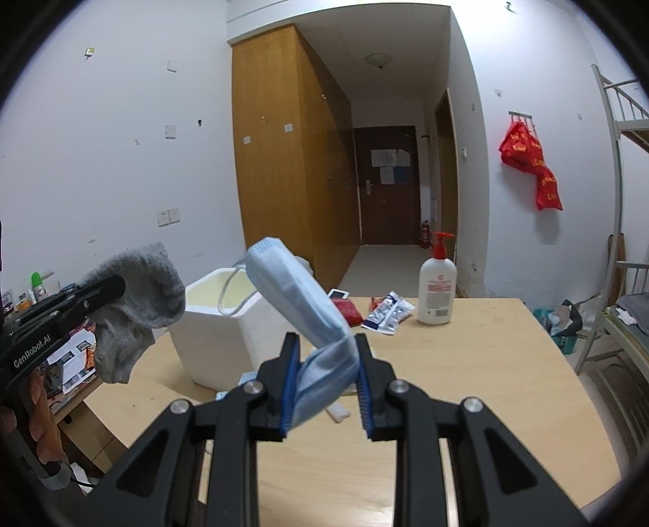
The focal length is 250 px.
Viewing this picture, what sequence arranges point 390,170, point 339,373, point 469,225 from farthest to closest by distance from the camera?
point 390,170, point 469,225, point 339,373

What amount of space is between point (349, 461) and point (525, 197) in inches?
70.39

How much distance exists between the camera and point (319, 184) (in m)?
1.983

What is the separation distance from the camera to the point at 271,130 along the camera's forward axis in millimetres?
1610

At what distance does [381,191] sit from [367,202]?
299 millimetres

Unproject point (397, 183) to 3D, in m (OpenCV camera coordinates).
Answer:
(1.192, -1.537, 3.798)

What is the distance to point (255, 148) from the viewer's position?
1692 millimetres

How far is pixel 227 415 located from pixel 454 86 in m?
2.500

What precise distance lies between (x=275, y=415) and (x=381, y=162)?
4263mm

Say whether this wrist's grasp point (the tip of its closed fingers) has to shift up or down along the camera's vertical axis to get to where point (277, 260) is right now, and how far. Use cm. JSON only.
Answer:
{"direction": "up", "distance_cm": 4.5}

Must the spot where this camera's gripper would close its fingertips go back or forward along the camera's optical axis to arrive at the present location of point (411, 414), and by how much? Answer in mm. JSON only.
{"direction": "back", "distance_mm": 65}

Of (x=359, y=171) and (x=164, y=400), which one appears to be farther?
(x=359, y=171)

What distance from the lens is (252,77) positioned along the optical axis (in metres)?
1.467

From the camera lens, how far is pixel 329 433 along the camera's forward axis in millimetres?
282

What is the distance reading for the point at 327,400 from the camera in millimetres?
89

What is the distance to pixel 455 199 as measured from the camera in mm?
2605

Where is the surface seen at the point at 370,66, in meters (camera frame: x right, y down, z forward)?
(0.536, -2.507, 2.147)

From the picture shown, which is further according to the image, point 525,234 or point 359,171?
point 359,171

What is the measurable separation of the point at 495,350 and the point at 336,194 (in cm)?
240.1

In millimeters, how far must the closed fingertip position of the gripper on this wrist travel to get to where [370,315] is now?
426

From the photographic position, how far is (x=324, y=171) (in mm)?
2142

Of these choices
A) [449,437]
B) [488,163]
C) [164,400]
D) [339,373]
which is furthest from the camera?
[488,163]

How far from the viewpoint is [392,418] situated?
2.72 inches

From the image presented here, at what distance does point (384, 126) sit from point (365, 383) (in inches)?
171.44

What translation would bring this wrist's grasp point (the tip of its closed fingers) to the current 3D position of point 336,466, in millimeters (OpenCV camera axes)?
(12, 191, 104)

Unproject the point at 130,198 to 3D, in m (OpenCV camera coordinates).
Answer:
(-0.987, -0.397, 0.929)

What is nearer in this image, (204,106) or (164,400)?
(164,400)
